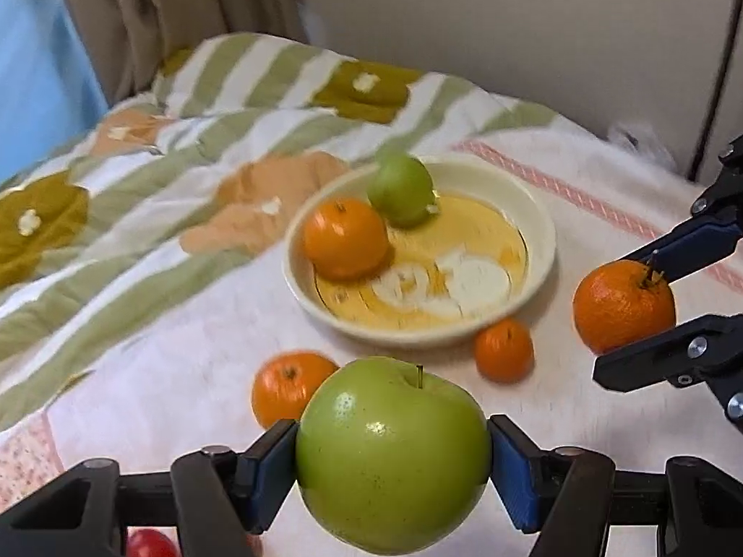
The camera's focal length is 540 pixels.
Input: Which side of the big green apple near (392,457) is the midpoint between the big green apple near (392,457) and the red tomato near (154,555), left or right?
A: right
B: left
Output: B
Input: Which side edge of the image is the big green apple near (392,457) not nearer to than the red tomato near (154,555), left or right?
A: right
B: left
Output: B
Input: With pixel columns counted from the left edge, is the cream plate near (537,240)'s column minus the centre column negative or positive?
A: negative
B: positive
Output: B
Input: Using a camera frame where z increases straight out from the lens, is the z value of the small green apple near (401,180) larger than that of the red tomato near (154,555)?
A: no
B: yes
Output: B
